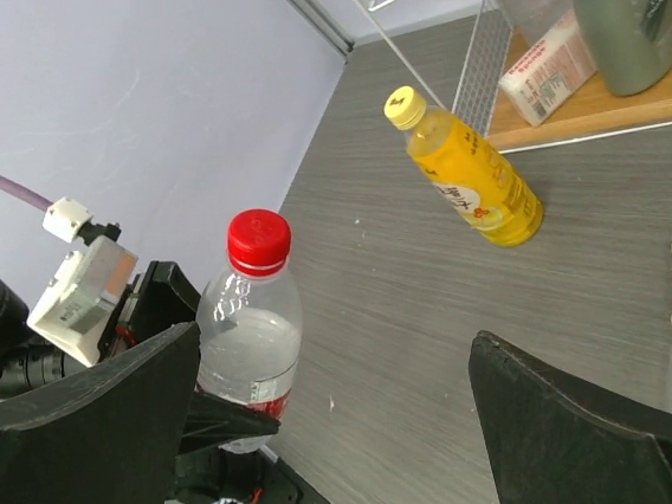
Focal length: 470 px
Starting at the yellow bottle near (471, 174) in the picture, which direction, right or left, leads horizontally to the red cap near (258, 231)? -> left
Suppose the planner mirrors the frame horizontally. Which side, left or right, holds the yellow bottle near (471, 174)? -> left
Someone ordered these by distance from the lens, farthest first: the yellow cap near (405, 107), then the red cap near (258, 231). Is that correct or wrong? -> correct
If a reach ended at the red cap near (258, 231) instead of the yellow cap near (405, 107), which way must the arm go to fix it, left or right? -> right
